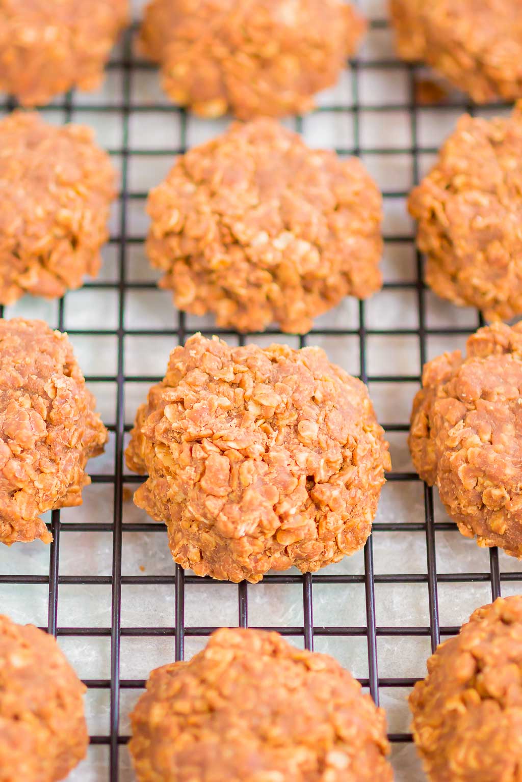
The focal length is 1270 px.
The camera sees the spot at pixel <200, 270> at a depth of 13.0 in.
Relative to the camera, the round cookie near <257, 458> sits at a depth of 11.6 in.
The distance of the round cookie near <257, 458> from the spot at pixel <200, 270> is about 2.4 in.
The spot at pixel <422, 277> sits 13.6 in from the camera.
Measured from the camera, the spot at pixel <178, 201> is 12.9 in away.
